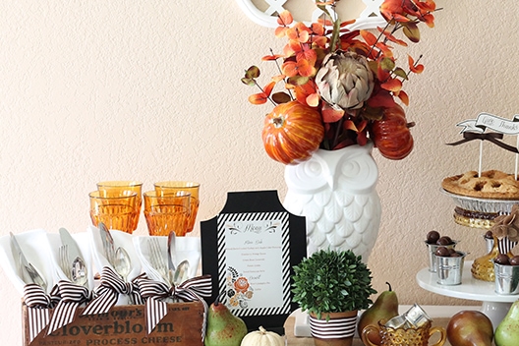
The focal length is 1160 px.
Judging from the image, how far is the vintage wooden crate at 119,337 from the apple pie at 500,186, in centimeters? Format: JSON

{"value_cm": 71.4}

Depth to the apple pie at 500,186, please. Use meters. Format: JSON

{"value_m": 2.062}

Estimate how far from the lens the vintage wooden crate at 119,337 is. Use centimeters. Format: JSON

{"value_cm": 195.9}

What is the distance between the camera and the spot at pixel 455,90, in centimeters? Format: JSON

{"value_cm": 230.9}

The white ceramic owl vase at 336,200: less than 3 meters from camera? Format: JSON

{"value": true}

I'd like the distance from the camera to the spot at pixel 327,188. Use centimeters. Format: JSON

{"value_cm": 205.8}

